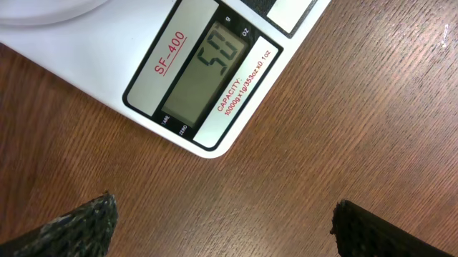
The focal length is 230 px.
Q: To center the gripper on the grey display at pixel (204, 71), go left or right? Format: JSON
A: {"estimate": "left"}
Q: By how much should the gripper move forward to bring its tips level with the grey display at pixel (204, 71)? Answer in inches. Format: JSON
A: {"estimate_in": 1.9}
